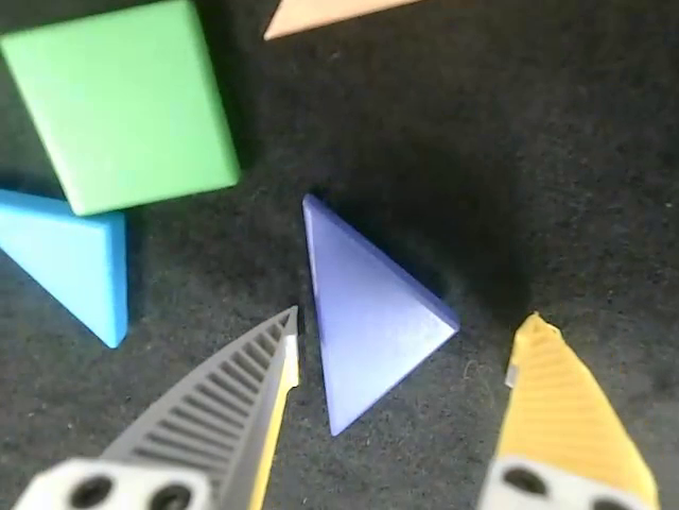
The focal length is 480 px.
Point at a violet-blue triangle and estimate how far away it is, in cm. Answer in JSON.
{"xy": [366, 312], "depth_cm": 12.0}
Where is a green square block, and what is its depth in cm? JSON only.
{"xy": [122, 101], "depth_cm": 9.8}
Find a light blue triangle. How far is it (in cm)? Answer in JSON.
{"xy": [69, 260], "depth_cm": 11.2}
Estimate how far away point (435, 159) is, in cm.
11.4
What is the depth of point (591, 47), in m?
0.104
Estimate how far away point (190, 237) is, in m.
0.123
